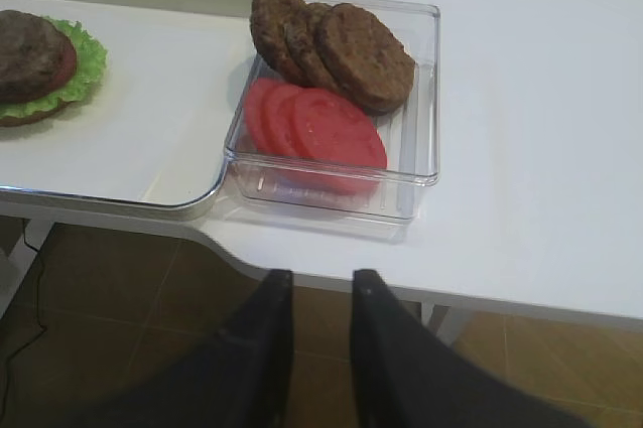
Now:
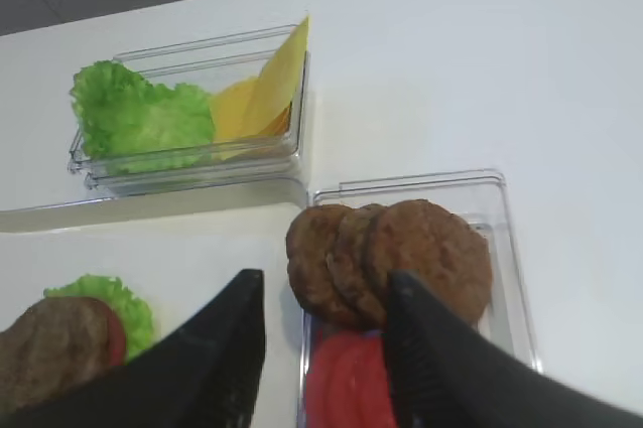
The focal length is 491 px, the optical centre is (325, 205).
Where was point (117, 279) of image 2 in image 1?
[77, 23]
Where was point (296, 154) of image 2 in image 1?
out of view
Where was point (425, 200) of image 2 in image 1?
[374, 15]
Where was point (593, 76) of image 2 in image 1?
out of view
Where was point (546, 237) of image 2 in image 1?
[459, 80]
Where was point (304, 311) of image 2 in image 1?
[256, 54]
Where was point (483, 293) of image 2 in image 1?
[404, 90]
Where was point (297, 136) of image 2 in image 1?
out of view
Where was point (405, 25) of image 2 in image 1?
out of view
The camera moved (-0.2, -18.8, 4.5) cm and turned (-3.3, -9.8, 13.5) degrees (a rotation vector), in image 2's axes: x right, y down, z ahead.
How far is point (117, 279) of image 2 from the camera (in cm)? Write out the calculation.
Match in image 1: (77, 23)
Lens distortion: small
Without the rotation = (77, 23) rotated by (3.3, 9.8, -13.5) degrees = (135, 56)
Parallax in y = 56 - 279 = -223 px
Pixels from centre = 56 - 205 = -149 px
Depth = (focal length * move down - pixels from centre * move ahead) / parallax = (491 * (-18.8) - (-149) * 4.5) / (-223) = (-9230.8 - (-670.5)) / (-223) = -8560.3 / (-223) = 38.4 cm
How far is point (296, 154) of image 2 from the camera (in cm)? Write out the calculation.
Match in image 1: out of view, so can't triangulate
Depth by eye: about 40.6 cm
